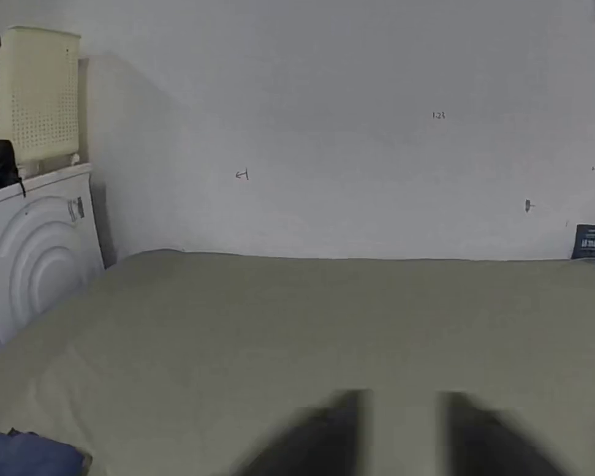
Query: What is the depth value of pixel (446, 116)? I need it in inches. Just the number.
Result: 38.1
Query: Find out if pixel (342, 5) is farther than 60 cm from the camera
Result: Yes
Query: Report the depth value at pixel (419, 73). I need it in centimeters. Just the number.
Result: 94.9
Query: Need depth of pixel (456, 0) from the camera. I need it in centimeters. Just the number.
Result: 85.2
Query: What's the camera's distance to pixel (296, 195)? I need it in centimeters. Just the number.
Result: 114.0
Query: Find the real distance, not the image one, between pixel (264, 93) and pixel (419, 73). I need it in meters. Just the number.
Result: 0.490
